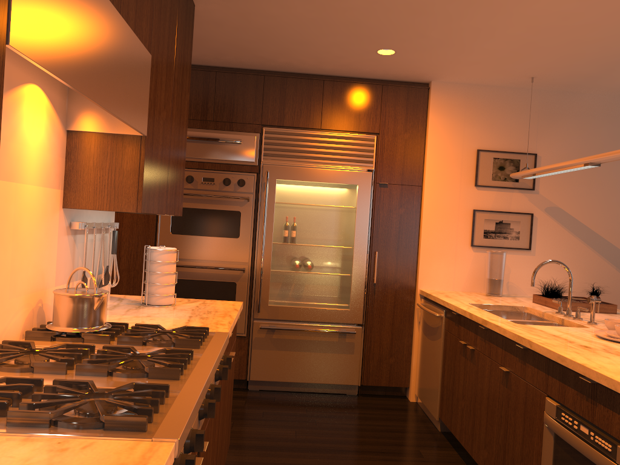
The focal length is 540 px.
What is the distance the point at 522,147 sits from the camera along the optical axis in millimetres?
4363

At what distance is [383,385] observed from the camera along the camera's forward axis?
437cm

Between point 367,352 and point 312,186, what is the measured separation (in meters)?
1.41

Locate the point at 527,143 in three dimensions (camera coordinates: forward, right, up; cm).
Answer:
(437, 177, 73)

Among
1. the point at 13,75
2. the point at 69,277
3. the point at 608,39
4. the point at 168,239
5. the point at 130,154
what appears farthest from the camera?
the point at 168,239

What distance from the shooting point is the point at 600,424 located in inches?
75.0

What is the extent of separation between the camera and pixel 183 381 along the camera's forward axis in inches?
58.2

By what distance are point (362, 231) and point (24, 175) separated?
2.89 metres

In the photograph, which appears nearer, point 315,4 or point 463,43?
point 315,4

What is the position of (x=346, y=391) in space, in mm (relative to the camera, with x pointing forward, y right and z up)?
(4422, 297, -1309)

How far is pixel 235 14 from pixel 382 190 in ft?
5.97

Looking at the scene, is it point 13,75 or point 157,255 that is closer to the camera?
point 13,75

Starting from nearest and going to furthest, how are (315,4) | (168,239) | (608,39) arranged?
(315,4) < (608,39) < (168,239)

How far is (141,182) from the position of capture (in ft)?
6.95

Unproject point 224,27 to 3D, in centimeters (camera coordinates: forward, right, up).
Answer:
(342, -55, 130)

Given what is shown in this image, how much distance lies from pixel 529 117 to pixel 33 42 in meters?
4.04

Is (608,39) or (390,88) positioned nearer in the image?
(608,39)

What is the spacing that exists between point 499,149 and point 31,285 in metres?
3.63

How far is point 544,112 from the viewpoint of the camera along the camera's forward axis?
14.3 feet

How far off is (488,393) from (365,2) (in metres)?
2.21

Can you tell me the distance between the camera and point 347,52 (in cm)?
376

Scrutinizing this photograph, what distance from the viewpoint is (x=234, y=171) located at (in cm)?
427

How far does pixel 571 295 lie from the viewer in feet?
10.7
